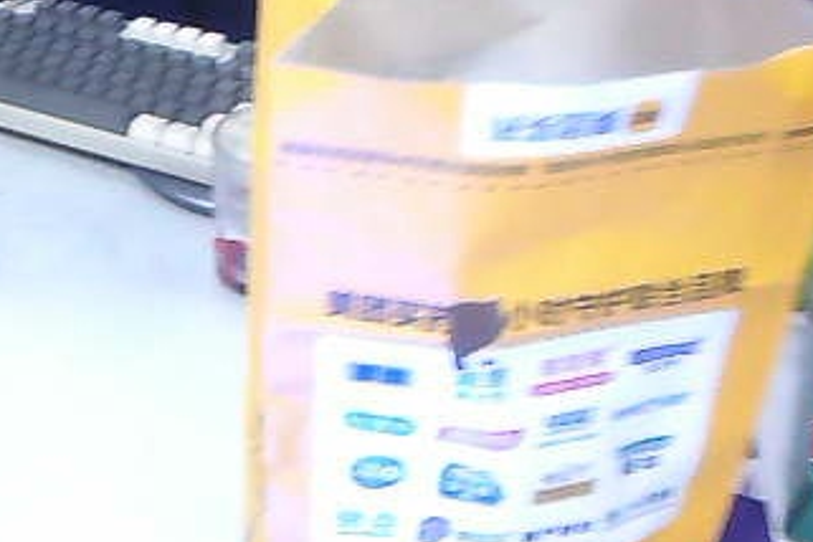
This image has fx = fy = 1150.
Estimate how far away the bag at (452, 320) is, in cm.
32.2
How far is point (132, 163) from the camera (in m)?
0.75
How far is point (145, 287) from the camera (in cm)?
65.4
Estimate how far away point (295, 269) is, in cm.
30.0
